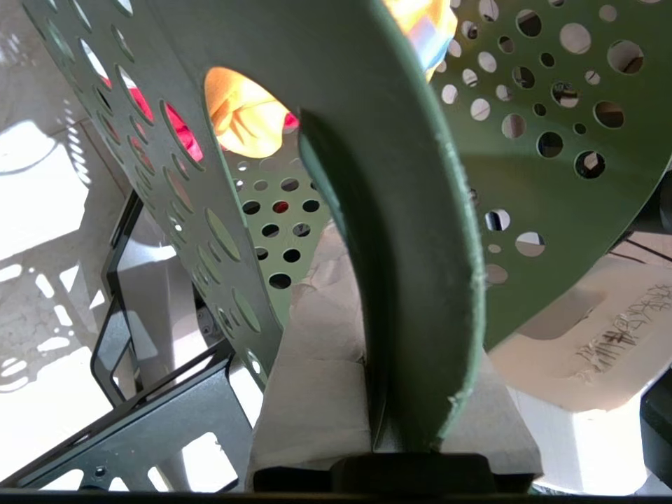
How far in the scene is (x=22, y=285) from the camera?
0.68 metres

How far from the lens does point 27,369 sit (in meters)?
0.71

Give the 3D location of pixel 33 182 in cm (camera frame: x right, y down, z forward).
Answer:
(-45.9, -10.6, 66.9)

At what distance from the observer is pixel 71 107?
67.6cm

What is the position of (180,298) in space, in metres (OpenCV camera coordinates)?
(-0.197, 0.058, 0.565)

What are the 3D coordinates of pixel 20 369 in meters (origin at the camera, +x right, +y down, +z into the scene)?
(-0.506, 0.189, 0.703)

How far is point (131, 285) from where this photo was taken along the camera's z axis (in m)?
0.53

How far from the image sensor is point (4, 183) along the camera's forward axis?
65.0cm

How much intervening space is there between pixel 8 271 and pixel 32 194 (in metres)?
0.12

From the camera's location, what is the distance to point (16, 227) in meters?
0.67

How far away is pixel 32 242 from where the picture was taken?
2.237ft

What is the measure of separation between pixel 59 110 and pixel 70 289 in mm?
280

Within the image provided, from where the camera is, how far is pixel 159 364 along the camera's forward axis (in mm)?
576

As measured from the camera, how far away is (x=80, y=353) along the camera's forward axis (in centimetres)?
74.5
